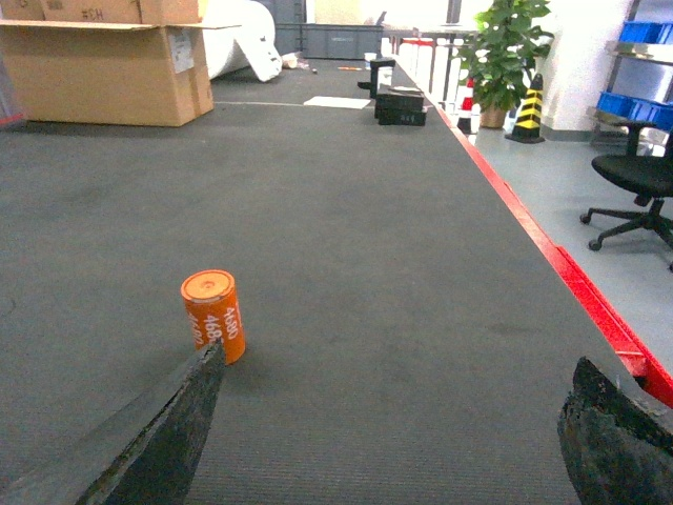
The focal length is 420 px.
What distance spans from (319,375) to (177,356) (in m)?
0.14

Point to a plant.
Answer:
(504,54)

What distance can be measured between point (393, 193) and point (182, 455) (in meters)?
0.73

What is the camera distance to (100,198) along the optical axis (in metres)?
0.73

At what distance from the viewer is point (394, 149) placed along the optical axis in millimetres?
1012

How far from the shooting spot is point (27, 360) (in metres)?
0.39

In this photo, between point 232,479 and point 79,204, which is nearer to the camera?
point 232,479

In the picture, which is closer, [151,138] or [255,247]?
[255,247]

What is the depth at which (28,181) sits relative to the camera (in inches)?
31.13

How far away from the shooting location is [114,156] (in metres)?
0.93

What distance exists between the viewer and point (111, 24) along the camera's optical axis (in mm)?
966

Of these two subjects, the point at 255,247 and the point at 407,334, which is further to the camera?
the point at 255,247

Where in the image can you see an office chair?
(636, 189)

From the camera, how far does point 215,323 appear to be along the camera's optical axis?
1.184 ft

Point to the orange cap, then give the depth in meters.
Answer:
(212, 317), 0.357 meters

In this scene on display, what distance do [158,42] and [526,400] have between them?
1.13m

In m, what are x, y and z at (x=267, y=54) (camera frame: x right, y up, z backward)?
(-0.343, 0.927, -1.873)

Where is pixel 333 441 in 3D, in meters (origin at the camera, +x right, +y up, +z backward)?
(-0.008, -0.140, -0.330)

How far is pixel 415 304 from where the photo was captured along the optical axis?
0.48 metres

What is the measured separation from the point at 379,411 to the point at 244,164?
0.68m
